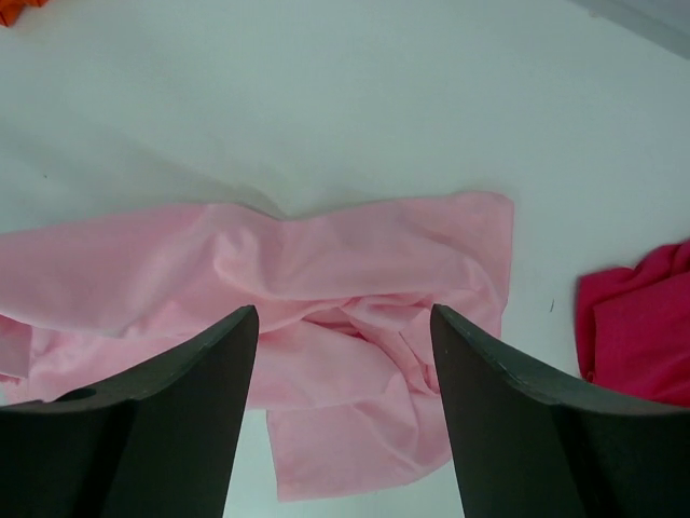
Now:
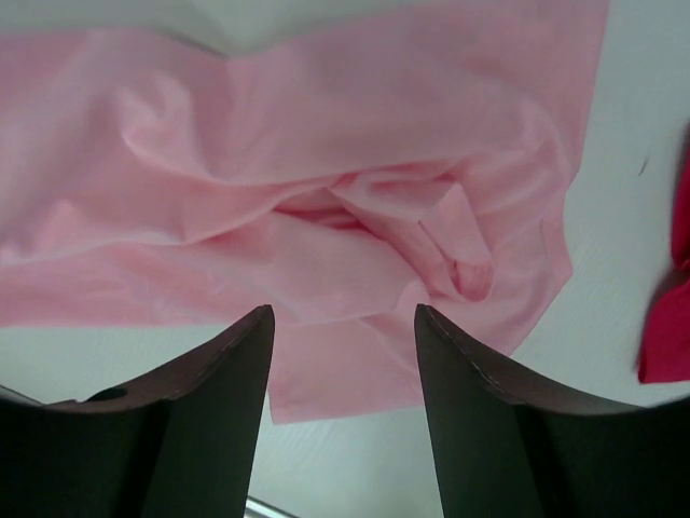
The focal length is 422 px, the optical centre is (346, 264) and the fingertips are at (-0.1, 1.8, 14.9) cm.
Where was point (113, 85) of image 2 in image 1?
[216, 232]
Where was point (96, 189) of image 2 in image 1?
[190, 295]
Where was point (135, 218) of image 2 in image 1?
[211, 316]
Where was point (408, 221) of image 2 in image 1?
[392, 332]
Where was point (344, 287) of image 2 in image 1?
[347, 375]
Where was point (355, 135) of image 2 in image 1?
[360, 273]
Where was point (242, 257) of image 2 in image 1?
[276, 350]
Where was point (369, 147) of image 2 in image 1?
[369, 281]
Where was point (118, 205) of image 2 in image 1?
[202, 306]
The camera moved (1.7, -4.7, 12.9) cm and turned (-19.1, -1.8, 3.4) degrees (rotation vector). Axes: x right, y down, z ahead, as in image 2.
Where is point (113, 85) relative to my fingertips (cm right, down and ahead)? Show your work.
Same point in image 1: (216, 232)
Lens distortion: small
With the camera's turn undone = (216, 232) rotated by (19.1, 1.8, -3.4) degrees = (214, 91)
Shift in x = 214 - 113 = 101 px
Pixels from centre = 214 - 346 = -132 px
Depth = (focal length * move right - pixels from centre * move ahead) / shift = (422 * 1.7 - (-132) * 12.9) / 101 = (717.4 - (-1702.8)) / 101 = 2420.2 / 101 = 24.0 cm
Right of the camera ~ -13.4 cm
Down from the camera ~ -10.3 cm
From the fingertips = (right, down, depth) - fingertips = (-13.4, -10.3, 24.0) - (-0.1, 1.8, 14.9) = (-13.3, -12.1, 9.1) cm
Between the fingers? no
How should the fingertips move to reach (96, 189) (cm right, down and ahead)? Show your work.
Same point in image 1: (190, 295)
Lens distortion: small
With the camera's turn undone = (190, 295) rotated by (19.1, 1.8, -3.4) degrees = (199, 161)
Shift in x = 199 - 96 = 103 px
Pixels from centre = 199 - 346 = -147 px
Depth = (focal length * move right - pixels from centre * move ahead) / shift = (422 * 1.7 - (-147) * 12.9) / 103 = (717.4 - (-1896.3)) / 103 = 2613.7 / 103 = 25.4 cm
Right of the camera ~ -15.2 cm
Down from the camera ~ -4.6 cm
From the fingertips = (right, down, depth) - fingertips = (-15.2, -4.6, 25.4) - (-0.1, 1.8, 14.9) = (-15.1, -6.4, 10.5) cm
Between the fingers? no
